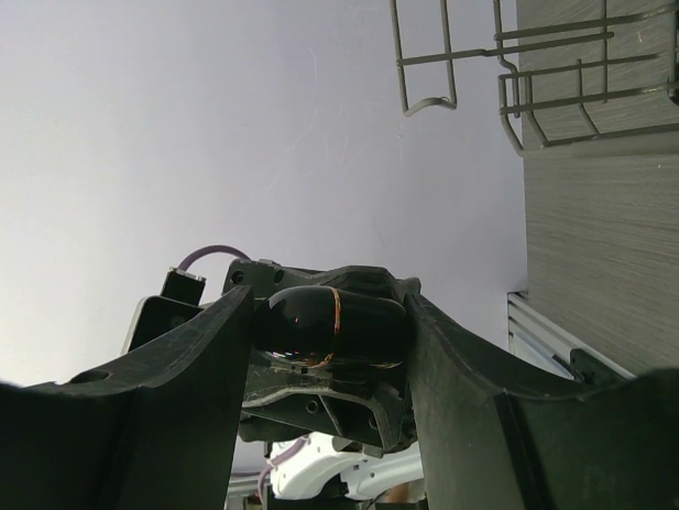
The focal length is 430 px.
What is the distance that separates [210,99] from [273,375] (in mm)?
606

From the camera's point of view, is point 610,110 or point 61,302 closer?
point 610,110

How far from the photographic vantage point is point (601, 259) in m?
0.48

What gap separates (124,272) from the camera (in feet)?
2.36

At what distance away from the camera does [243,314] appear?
0.426ft

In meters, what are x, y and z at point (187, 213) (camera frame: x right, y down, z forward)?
(-0.250, -0.069, 0.705)

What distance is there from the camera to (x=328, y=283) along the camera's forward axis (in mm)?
147

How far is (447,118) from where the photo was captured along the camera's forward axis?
2.270ft

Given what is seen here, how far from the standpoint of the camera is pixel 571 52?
484 mm

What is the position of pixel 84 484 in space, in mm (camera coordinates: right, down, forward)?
(-33, 30, 55)

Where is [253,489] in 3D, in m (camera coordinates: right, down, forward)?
(-0.155, 0.422, 0.771)

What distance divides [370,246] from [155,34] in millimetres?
472

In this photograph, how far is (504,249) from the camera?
737 millimetres

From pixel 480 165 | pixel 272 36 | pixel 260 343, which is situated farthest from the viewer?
pixel 480 165

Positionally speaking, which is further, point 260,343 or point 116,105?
point 116,105

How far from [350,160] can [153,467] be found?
2.167ft

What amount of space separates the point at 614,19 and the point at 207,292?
643 mm

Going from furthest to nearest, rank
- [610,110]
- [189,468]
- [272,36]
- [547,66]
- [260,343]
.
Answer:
[272,36]
[547,66]
[610,110]
[260,343]
[189,468]

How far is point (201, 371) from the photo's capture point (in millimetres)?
91

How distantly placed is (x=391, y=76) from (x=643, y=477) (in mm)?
708

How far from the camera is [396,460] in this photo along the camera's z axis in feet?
1.56

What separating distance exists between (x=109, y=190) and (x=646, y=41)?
2.369 ft

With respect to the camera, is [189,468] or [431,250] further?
[431,250]
